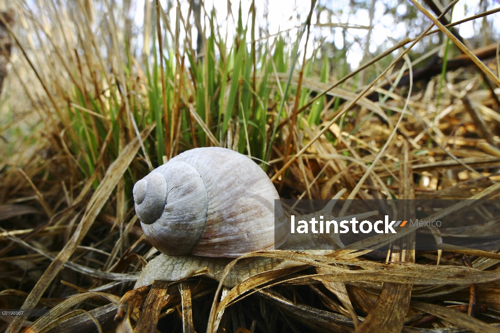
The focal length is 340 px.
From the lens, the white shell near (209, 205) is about 9 centimeters away.
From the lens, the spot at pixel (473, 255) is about 9 centimeters away.
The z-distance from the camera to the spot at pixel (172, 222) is 9 centimeters.
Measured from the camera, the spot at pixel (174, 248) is 9 centimeters away.
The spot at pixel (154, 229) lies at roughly 9 centimeters from the camera.
